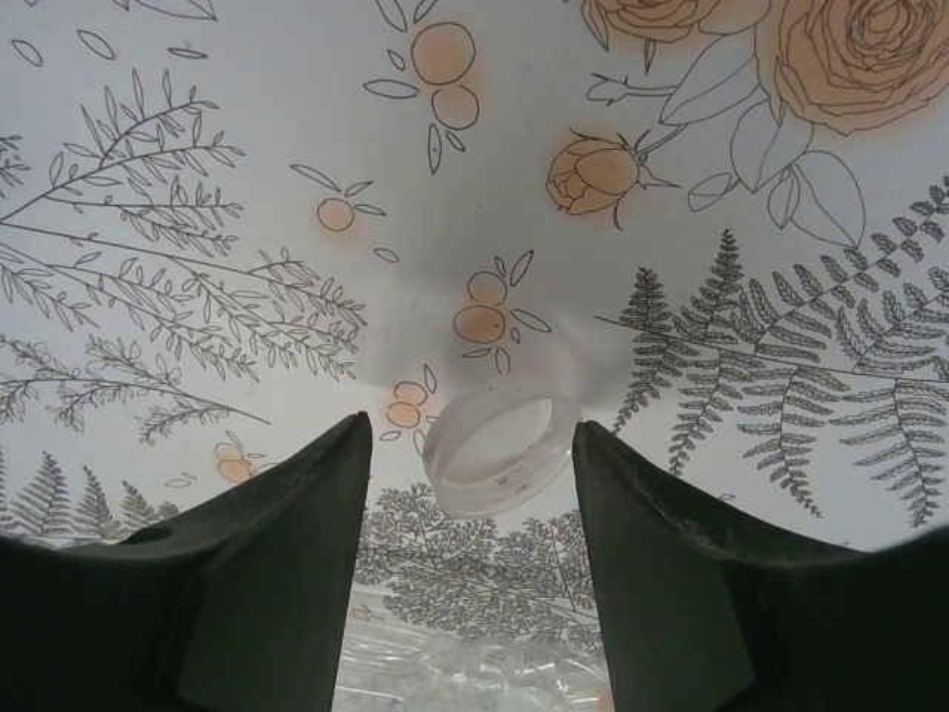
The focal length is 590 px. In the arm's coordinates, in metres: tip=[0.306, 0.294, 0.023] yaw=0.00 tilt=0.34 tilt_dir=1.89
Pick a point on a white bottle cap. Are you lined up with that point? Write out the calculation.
White bottle cap: pixel (498, 444)
Where the gripper would land: (476, 401)
Error right in the image ~ 0.007 m
Error up in the image ~ -0.014 m
Image right, in the arm's axes = (cos(yaw), sin(yaw)) = (cos(0.00), sin(0.00)) = (1.000, 0.000)
Image up, in the arm's axes = (-sin(yaw), cos(yaw)) = (0.000, 1.000)
Move = error right * image right + error up * image up = 0.007 * (1.000, 0.000) + (-0.014) * (0.000, 1.000) = (0.007, -0.014) m
Goal = tip + move = (0.306, 0.294) + (0.007, -0.014) = (0.313, 0.280) m
Length of the move = sqrt(0.007**2 + (-0.014)**2) = 0.016 m
Lined up (within 0.02 m)? 0.016 < 0.02, so yes
